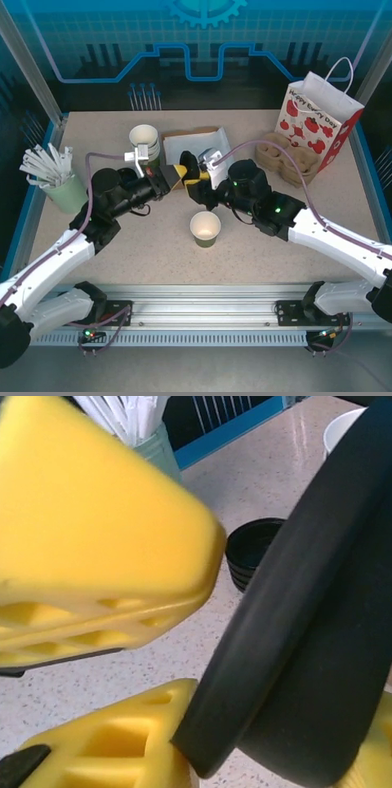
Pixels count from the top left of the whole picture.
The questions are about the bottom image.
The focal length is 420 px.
Compute the x-y correction (end-effector frame, no approach) needed to point the gripper at the black lid located at (339, 596).
[1] right 1.1 cm, down 4.0 cm [2] right 1.1 cm, up 4.0 cm
2
What's the distance from my viewpoint to the black lid located at (339, 596)?
[1] 3.5 cm [2] 5.9 cm [3] 9.9 cm [4] 2.1 cm
2
